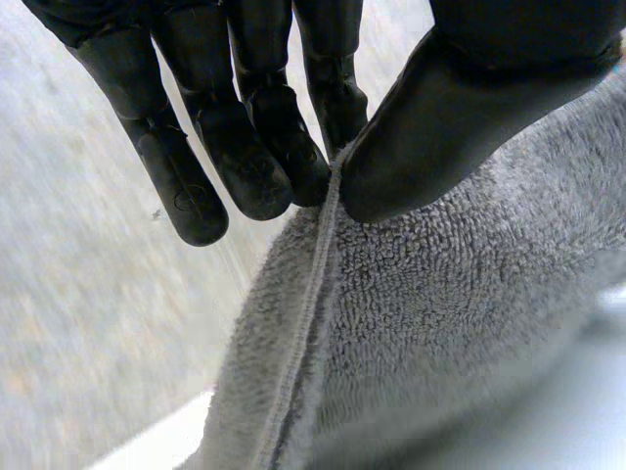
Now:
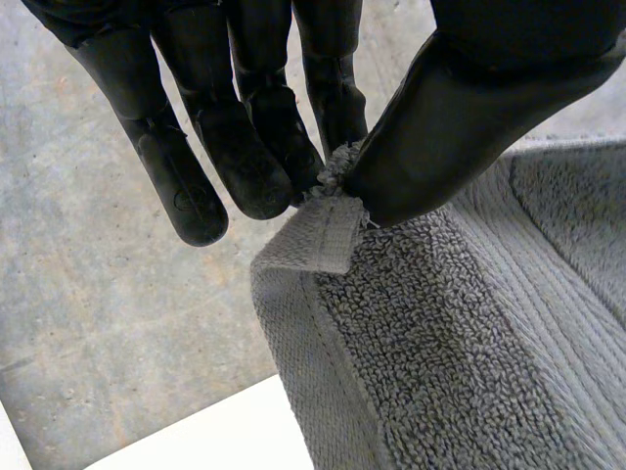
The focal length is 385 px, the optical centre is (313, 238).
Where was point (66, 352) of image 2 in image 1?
out of view
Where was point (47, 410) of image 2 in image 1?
out of view
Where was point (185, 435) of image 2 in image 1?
out of view
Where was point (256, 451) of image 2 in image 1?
out of view
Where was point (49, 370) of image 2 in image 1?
out of view
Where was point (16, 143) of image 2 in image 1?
out of view
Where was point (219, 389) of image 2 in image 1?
out of view
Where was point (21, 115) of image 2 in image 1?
out of view
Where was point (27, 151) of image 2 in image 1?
out of view
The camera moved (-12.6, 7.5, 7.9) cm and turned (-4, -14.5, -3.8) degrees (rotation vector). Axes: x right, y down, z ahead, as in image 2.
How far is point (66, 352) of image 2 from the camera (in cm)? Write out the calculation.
Match in image 1: out of view, so can't triangulate
Estimated depth ≈ 43.3 cm
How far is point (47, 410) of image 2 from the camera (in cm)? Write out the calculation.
Match in image 1: out of view, so can't triangulate
Estimated depth ≈ 42.8 cm
